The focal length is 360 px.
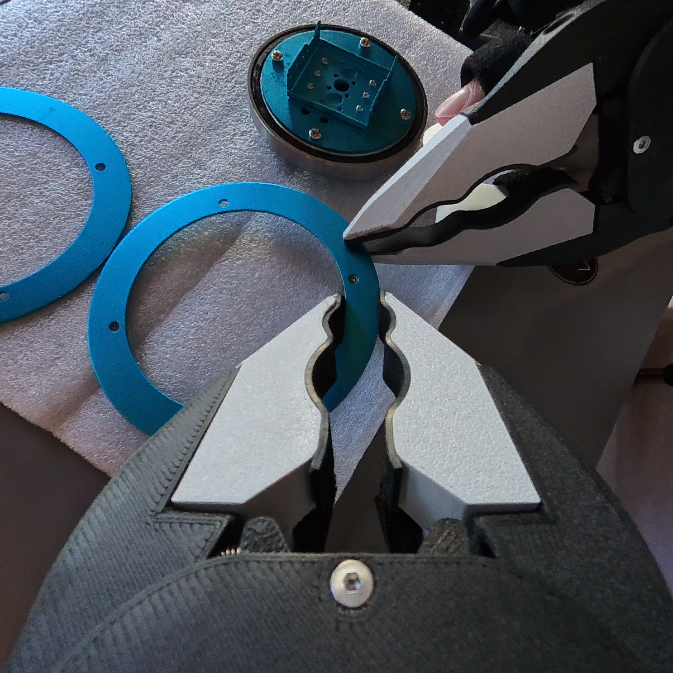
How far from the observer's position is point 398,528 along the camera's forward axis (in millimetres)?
151

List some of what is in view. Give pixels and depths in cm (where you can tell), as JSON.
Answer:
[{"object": "flat blue ring", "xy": [221, 216]}, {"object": "white foam sheet", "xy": [164, 37], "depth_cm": 20.6}, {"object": "teal bracket", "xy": [338, 93], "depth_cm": 18.5}]

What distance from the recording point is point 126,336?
0.513 feet

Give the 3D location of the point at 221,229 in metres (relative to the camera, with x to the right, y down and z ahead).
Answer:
(-0.054, -0.052, 0.178)

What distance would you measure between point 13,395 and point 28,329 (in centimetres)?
2.7

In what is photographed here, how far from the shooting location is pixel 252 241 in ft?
0.585

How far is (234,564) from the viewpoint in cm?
5.4

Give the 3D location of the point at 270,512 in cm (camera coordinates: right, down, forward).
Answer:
(-1.2, 3.2, 6.8)

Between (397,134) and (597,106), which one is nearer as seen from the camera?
(597,106)

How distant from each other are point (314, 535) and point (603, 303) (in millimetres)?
195

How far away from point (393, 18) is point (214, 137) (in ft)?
0.495

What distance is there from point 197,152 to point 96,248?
0.222ft

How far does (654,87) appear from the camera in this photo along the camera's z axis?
0.360ft

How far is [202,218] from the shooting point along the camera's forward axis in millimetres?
178

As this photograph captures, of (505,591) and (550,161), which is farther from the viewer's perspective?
(550,161)

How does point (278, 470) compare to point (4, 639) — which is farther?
point (4, 639)

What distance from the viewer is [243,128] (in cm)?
19.5

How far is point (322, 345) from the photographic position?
4.10 inches
